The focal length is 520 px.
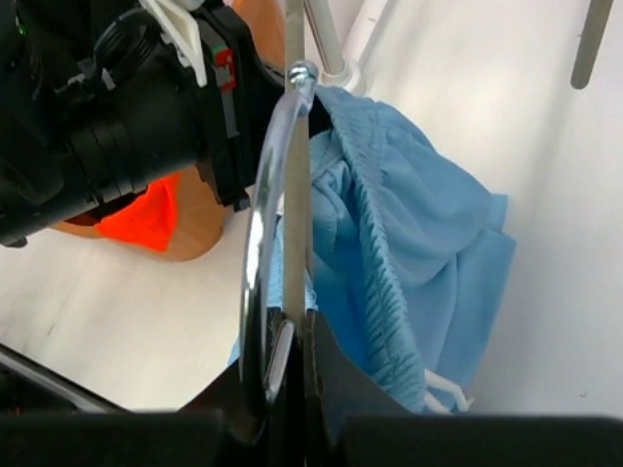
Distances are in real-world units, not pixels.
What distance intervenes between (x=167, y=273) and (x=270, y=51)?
284 millimetres

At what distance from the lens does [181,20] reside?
0.675 feet

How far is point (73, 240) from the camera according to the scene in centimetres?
67.4

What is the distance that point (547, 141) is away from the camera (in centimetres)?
54.9

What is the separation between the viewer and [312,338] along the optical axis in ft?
0.381

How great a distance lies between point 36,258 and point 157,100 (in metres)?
0.543

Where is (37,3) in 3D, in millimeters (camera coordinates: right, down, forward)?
(-270, -227, 512)

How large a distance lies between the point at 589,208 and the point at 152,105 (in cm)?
44.5

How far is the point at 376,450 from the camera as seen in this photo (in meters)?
0.032

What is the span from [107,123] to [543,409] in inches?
17.10

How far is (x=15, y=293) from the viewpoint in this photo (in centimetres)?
67.2

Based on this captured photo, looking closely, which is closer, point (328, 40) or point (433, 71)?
point (328, 40)

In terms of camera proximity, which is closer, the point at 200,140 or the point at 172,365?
the point at 200,140

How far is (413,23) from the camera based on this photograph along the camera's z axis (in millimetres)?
644

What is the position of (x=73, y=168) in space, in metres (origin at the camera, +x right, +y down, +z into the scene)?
(-0.103, -0.028, 0.225)

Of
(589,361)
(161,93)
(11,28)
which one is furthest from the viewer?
(589,361)

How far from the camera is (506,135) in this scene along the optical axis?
56.4 centimetres
